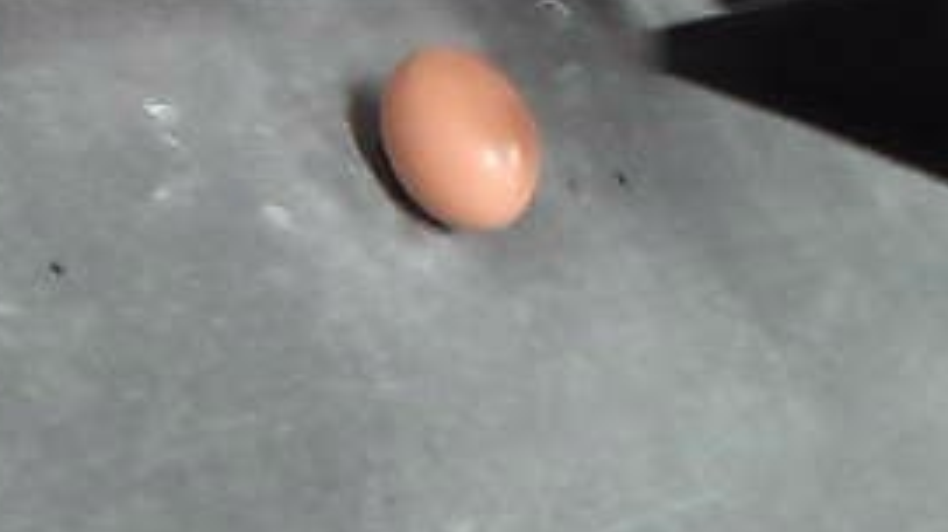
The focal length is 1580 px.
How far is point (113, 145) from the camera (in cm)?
43.2
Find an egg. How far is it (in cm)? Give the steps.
Location: (463, 141)
Endpoints: (416, 55), (502, 227)
Span in pixels = sqrt((502 - 416)^2 + (227 - 55)^2) = 192 px
True span ≈ 5.8 cm
Depth = focal length * true span / span in pixels = 1580 * 5.8 / 192 = 47.7 cm
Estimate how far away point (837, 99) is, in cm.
44.3
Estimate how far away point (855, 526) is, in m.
0.49
